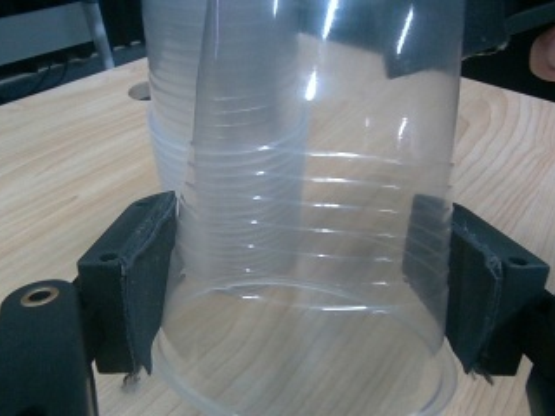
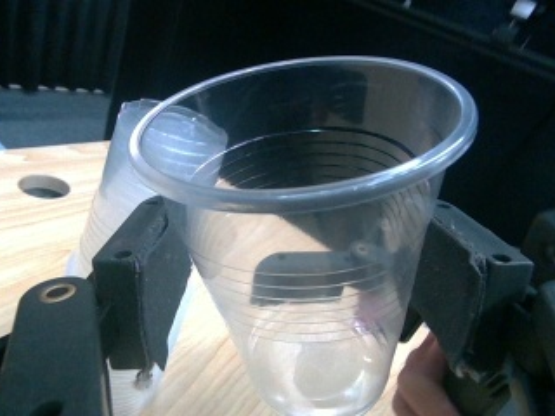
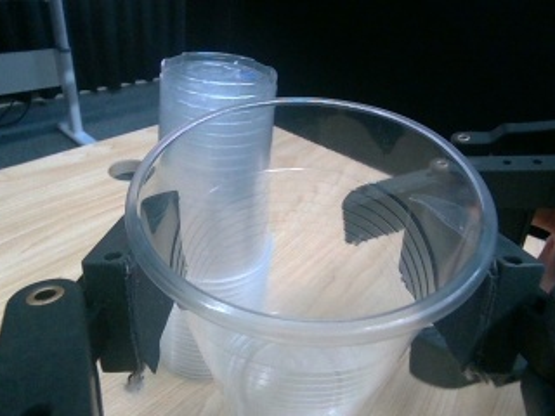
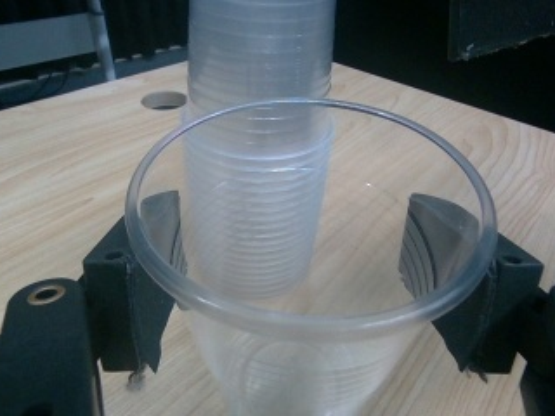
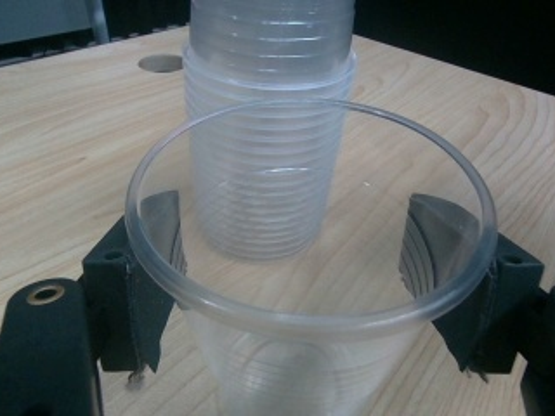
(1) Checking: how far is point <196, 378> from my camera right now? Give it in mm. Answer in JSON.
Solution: {"estimate_mm": 141}
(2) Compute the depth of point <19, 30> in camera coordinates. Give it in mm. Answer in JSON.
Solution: {"estimate_mm": 1341}
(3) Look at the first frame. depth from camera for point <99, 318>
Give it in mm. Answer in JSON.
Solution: {"estimate_mm": 71}
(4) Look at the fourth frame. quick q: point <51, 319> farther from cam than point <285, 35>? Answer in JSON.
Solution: {"estimate": false}
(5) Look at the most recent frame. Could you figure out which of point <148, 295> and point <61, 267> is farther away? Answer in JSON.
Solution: {"estimate": "point <61, 267>"}
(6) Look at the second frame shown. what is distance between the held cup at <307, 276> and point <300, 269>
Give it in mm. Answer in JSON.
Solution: {"estimate_mm": 2}
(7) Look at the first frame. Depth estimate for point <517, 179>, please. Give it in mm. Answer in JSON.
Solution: {"estimate_mm": 289}
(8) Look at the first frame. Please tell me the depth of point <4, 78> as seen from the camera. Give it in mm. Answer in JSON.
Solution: {"estimate_mm": 1732}
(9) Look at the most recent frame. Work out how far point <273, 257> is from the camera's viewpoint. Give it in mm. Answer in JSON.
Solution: {"estimate_mm": 184}
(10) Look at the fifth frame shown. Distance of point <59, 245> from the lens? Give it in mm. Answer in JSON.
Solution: {"estimate_mm": 184}
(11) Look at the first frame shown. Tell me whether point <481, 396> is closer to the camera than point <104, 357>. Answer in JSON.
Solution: {"estimate": false}
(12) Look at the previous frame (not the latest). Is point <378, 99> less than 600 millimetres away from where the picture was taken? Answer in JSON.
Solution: {"estimate": true}
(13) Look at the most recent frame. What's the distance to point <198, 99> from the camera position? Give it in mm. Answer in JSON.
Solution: {"estimate_mm": 142}
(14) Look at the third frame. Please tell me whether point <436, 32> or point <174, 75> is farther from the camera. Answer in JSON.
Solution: {"estimate": "point <436, 32>"}
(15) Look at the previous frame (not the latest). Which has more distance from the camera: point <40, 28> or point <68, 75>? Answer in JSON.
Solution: {"estimate": "point <68, 75>"}
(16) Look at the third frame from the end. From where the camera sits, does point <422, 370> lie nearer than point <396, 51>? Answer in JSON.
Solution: {"estimate": true}
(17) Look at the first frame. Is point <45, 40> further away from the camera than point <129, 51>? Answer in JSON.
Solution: {"estimate": false}
